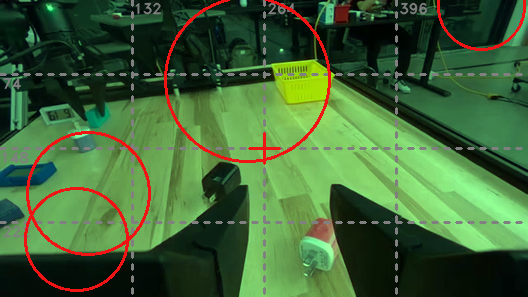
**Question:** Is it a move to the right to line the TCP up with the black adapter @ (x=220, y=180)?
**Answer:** no

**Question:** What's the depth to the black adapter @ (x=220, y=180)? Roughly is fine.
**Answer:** approximately 311 millimetres

